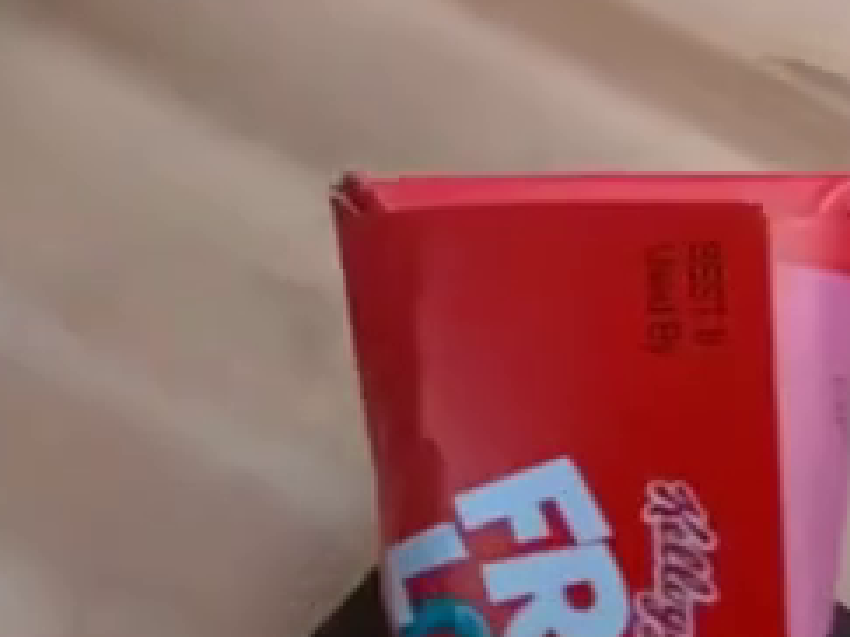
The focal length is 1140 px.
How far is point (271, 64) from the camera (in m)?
0.233
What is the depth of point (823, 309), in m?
0.074
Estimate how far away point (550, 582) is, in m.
0.073
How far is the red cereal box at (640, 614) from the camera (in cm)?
7.5
